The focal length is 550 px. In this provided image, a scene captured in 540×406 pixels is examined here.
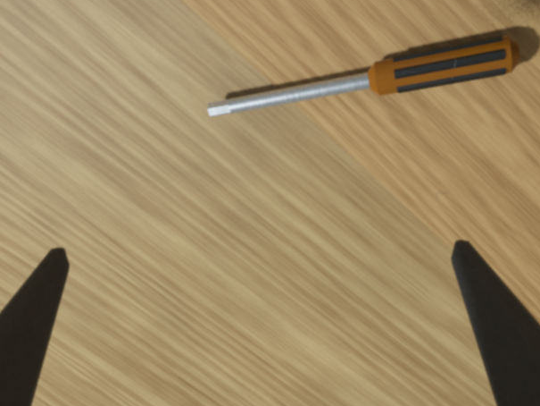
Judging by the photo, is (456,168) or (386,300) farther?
(386,300)

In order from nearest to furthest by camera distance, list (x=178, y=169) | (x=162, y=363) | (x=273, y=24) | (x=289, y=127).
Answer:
(x=273, y=24)
(x=289, y=127)
(x=178, y=169)
(x=162, y=363)

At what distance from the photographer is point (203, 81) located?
23.8 cm

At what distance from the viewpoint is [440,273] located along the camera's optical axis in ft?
0.862

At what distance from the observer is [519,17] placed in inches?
7.73

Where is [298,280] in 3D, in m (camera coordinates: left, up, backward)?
(-0.015, -0.040, -0.285)

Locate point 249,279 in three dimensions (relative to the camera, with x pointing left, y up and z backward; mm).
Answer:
(11, -40, -292)

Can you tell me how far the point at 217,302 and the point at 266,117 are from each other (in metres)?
0.117

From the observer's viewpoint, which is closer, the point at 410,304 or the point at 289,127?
the point at 289,127

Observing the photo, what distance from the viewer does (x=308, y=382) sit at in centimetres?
32.4

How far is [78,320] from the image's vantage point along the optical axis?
0.342 m

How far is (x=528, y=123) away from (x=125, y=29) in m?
0.169

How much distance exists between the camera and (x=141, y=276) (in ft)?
1.015

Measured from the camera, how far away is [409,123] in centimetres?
22.6

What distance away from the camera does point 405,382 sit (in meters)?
0.306

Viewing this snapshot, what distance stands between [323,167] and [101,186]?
4.56 inches

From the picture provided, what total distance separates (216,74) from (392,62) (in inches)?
2.94
